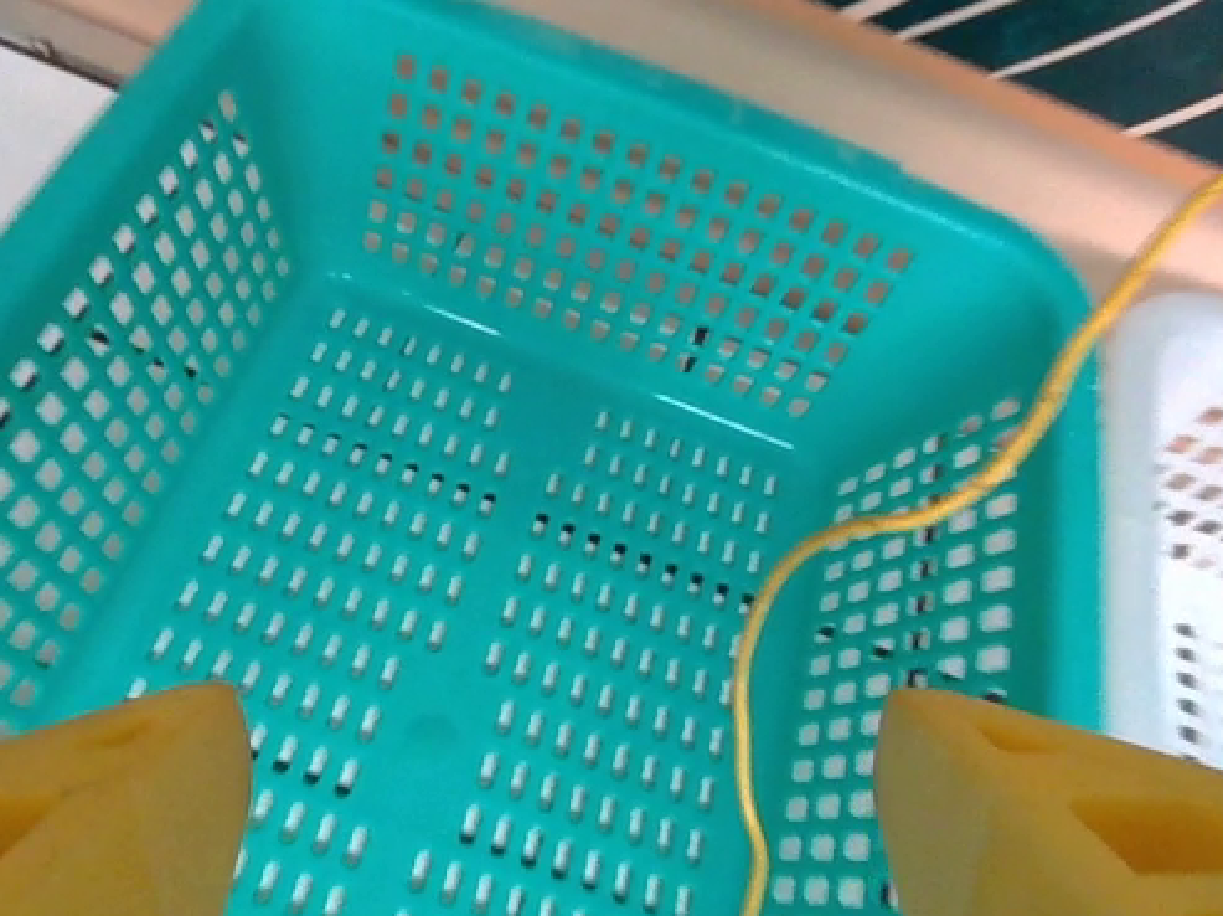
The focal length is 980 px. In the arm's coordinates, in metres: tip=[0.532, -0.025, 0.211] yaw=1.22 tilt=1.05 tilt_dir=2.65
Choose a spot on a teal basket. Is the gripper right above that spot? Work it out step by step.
Teal basket: at (410, 383)
Where the gripper would land: (380, 903)
Gap right in the image ≈ -0.005 m, ignoring height (the point only appears right of the landing spot because of the viewpoint)
Gap up in the image ≈ 0.158 m
Image right, in the arm's axes = (cos(yaw), sin(yaw)) = (cos(1.22), sin(1.22)) = (0.344, 0.939)
Image up, in the arm's axes = (-sin(yaw), cos(yaw)) = (-0.939, 0.344)
Move = gap right * image right + gap up * image up = -0.005 * (0.344, 0.939) + 0.158 * (-0.939, 0.344) = (-0.150, 0.050) m
New position = tip + move = (0.532, -0.025) + (-0.150, 0.050) = (0.382, 0.025) m
Distance to move = sqrt((-0.150)^2 + 0.050^2) = 0.158 m
Lined up (within 0.02 m)? 0.158 >= 0.02, so no
